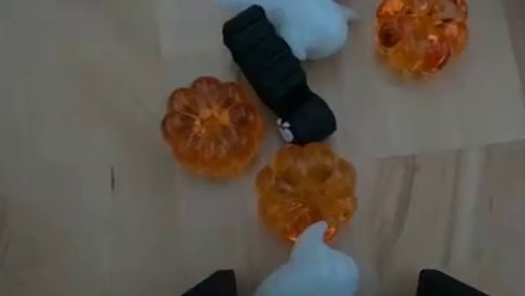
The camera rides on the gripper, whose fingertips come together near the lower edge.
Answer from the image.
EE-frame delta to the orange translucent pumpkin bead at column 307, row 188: 0.5 cm left, 2.3 cm up, 0.3 cm forward.
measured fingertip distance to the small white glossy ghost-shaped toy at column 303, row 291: 0.9 cm.
